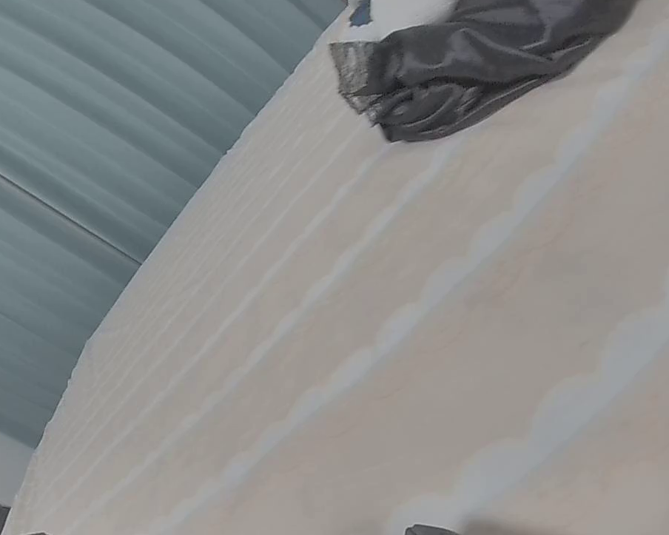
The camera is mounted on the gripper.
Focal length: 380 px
Q: Could you check which is nearer to the camera, the spot at (331,235) or the spot at (128,249)?
A: the spot at (331,235)
Q: If I drew a straight line from the spot at (293,100) to the spot at (256,103), how long would it be?
A: 75.7 centimetres
Q: If I'm looking through this camera, how far away is the spot at (293,100)?
A: 75.6 centimetres
